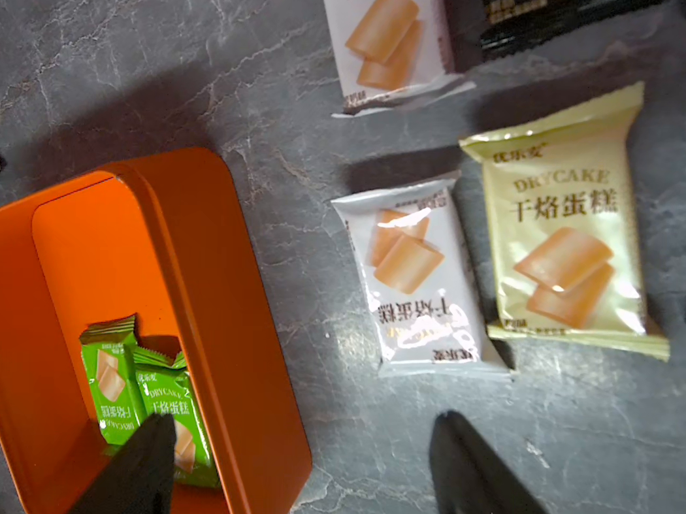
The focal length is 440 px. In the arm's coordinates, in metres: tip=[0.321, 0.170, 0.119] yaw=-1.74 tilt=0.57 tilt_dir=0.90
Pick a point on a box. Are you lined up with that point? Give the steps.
Box: at (221, 283)
Spot straight below the gripper: (418, 283)
Gap right in the image ~ -0.084 m
Gap up in the image ~ -0.010 m
Image right, in the arm's axes = (cos(yaw), sin(yaw)) = (cos(-1.74), sin(-1.74)) = (-0.168, -0.986)
Image up, in the arm's axes = (-sin(yaw), cos(yaw)) = (0.986, -0.168)
Move = gap right * image right + gap up * image up = -0.084 * (-0.168, -0.986) + (-0.010) * (0.986, -0.168) = (0.004, 0.085) m
New position = tip + move = (0.321, 0.170) + (0.004, 0.085) = (0.325, 0.255) m
Length of the move = sqrt(0.004**2 + 0.085**2) = 0.085 m
Lined up (within 0.02 m)? 0.085 >= 0.02, so no
